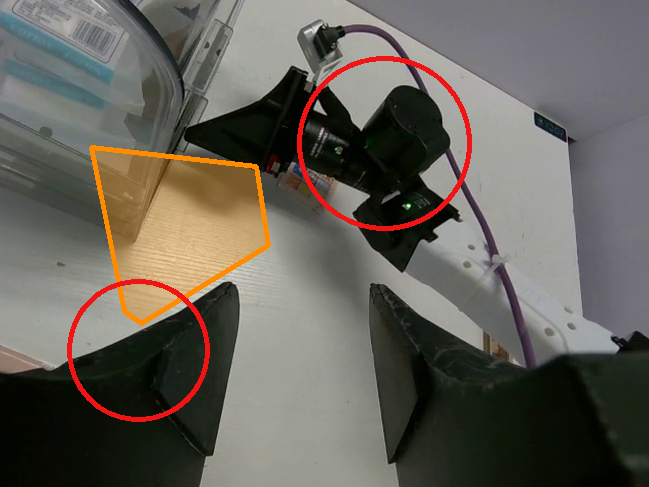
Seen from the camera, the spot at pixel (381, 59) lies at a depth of 25in.
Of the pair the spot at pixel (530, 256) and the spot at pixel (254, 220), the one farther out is the spot at pixel (530, 256).
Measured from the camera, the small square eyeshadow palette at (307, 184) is 20in away.
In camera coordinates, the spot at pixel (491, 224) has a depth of 27in.
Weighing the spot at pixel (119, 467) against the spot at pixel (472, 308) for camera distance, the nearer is the spot at pixel (119, 467).
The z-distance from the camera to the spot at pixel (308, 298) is 19in.
